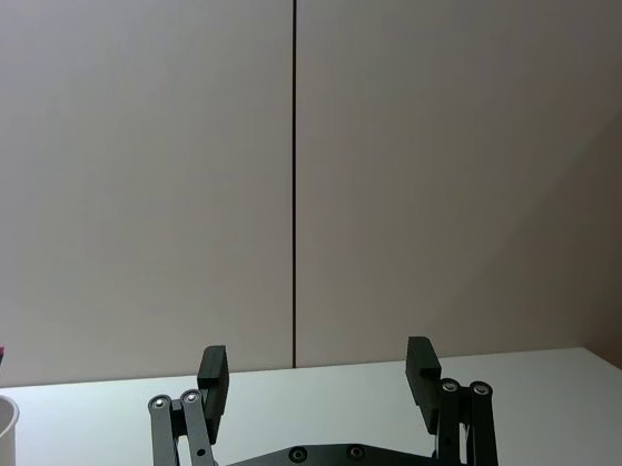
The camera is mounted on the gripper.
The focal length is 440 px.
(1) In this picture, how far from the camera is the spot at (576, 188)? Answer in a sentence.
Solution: In this image, the depth of the spot at (576, 188) is roughly 57.3 centimetres.
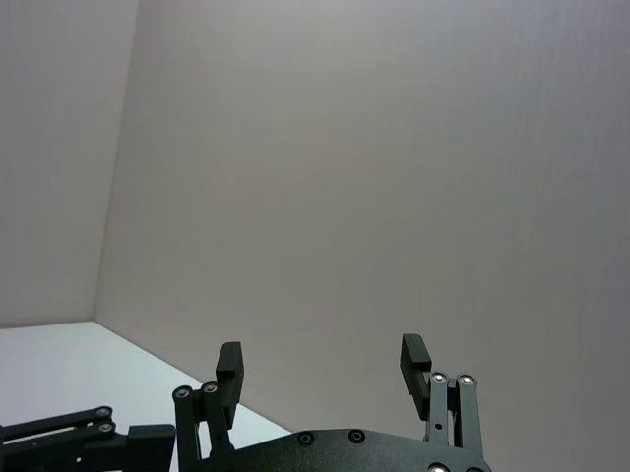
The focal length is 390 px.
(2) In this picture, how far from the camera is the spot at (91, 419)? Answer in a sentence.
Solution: In this image, the depth of the spot at (91, 419) is roughly 15.5 centimetres.
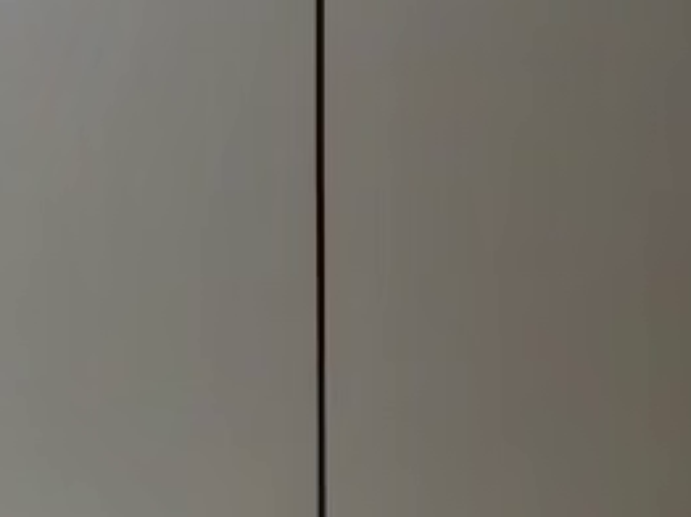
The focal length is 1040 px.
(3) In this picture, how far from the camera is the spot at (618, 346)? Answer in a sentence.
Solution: In this image, the depth of the spot at (618, 346) is roughly 55.6 centimetres.
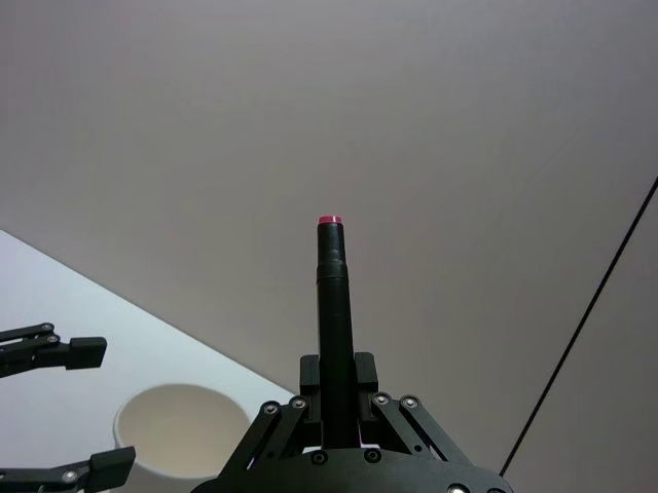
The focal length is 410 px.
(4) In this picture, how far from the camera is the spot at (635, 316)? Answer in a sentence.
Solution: In this image, the depth of the spot at (635, 316) is roughly 38.2 centimetres.
